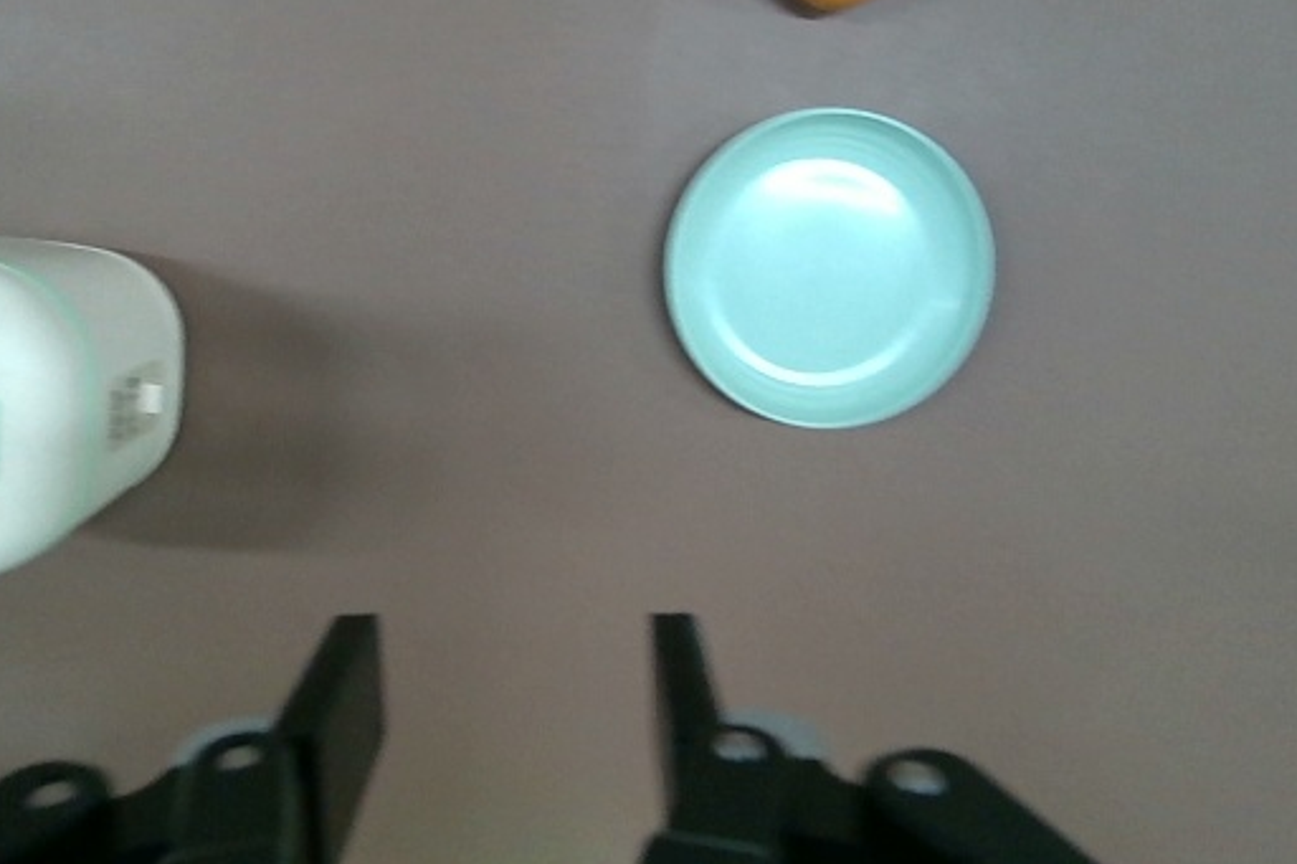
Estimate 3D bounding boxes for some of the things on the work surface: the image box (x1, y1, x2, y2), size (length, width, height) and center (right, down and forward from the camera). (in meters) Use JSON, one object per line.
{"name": "light blue plate", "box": [664, 109, 996, 428], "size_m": [0.197, 0.194, 0.020], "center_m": [0.111, -0.102, 0.615]}

